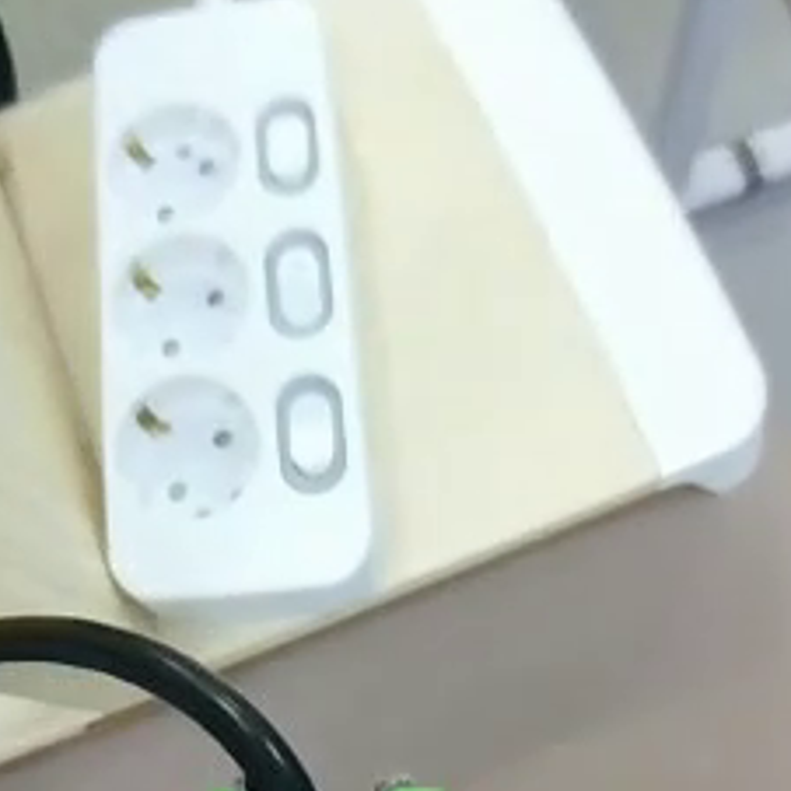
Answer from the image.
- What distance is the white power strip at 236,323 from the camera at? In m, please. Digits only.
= 0.34
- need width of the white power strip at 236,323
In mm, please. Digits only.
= 70
